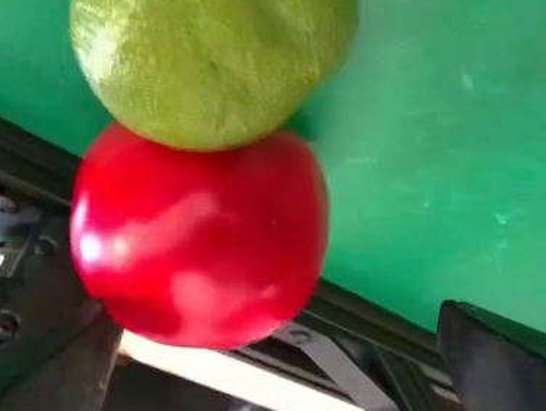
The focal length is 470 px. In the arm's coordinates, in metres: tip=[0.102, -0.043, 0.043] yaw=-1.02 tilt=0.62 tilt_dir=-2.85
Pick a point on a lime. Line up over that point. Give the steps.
Lime: at (208, 44)
Going straight down, the gripper lands at: (281, 309)
Error right in the image ≈ -0.017 m
Error up in the image ≈ 0.058 m
Image right, in the arm's axes = (cos(yaw), sin(yaw)) = (cos(-1.02), sin(-1.02)) = (0.523, -0.852)
Image up, in the arm's axes = (-sin(yaw), cos(yaw)) = (0.852, 0.523)
Move = error right · image right + error up · image up = -0.017 · (0.523, -0.852) + 0.058 · (0.852, 0.523) = (0.041, 0.045) m
New position = tip + move = (0.102, -0.043) + (0.041, 0.045) = (0.143, 0.002) m
Distance to move = √(0.041² + 0.045²) = 0.061 m
Lined up to begin with (within 0.02 m)? 0.061 ≥ 0.02, so no
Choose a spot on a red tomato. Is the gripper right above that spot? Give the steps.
Red tomato: at (197, 225)
Going straight down, the gripper lands at: (281, 309)
Error right in the image ≈ -0.020 m
Error up in the image ≈ 0.021 m
Image right, in the arm's axes = (cos(yaw), sin(yaw)) = (cos(-1.02), sin(-1.02)) = (0.523, -0.852)
Image up, in the arm's axes = (-sin(yaw), cos(yaw)) = (0.852, 0.523)
Move = error right · image right + error up · image up = -0.020 · (0.523, -0.852) + 0.021 · (0.852, 0.523) = (0.007, 0.028) m
New position = tip + move = (0.102, -0.043) + (0.007, 0.028) = (0.109, -0.015) m
Distance to move = √(0.007² + 0.028²) = 0.029 m
Lined up (within 0.02 m)? 0.029 ≥ 0.02, so no
